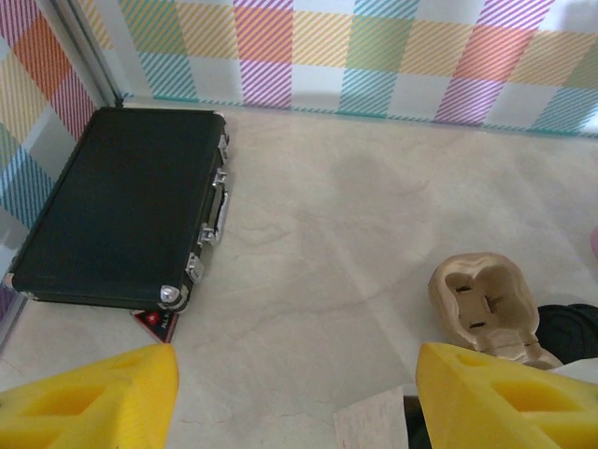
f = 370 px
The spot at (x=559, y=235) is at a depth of 536 mm.
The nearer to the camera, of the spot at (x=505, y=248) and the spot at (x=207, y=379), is the spot at (x=207, y=379).
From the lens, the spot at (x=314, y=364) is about 437 mm away.
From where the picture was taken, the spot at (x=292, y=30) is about 553 mm away.
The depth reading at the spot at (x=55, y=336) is 447 mm.
